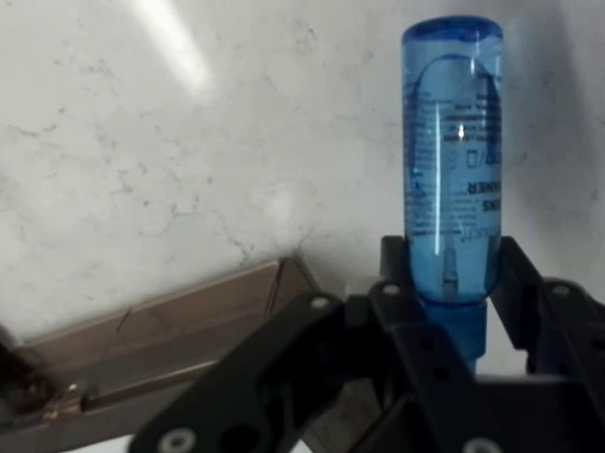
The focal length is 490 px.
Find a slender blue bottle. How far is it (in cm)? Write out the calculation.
Pixel: (449, 44)
Edge pixels: (404, 192), (500, 193)
Span in the image = √((500 - 404)² + (193 - 192)²) = 96 px
Actual span ≈ 2.9 cm
Distance = focal length · actual span / span in the image = 490 · 2.9 / 96 = 14.8 cm
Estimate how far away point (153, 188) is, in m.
0.225
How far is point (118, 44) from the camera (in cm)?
18.8
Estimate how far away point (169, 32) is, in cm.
18.5
